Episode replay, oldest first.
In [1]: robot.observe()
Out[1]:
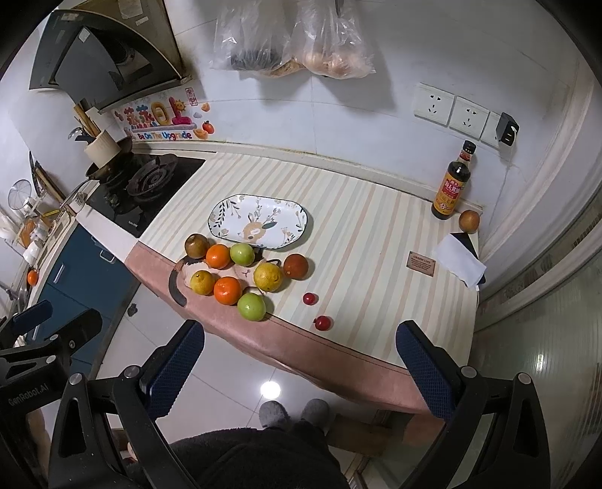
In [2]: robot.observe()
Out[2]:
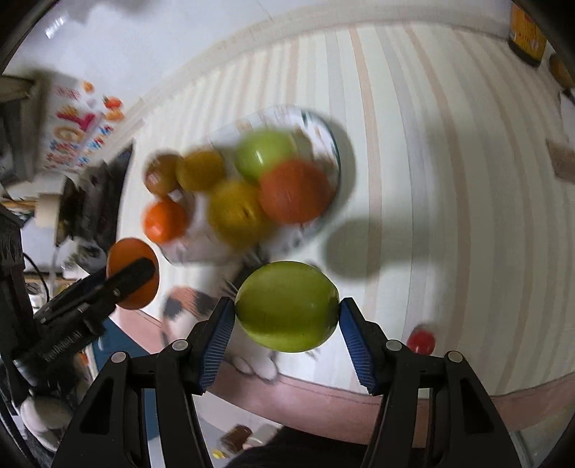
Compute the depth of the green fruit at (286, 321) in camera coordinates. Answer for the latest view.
Close to 10.0 centimeters.
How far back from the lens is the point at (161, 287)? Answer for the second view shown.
Roughly 32.2 centimeters from the viewpoint.
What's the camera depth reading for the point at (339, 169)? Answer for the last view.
17.3 centimeters.
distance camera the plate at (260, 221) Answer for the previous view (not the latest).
Close to 61.5 centimeters.
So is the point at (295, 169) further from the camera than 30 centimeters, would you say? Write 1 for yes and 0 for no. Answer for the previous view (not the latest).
1
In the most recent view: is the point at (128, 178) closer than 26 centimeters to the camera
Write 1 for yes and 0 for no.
0
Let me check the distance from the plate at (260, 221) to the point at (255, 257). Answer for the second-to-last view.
Around 10.6 centimeters.
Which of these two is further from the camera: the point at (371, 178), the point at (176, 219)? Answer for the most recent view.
My answer is the point at (176, 219).
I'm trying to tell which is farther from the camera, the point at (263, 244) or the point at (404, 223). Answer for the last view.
The point at (263, 244).
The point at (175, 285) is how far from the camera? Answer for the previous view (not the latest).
Approximately 54.6 centimeters.
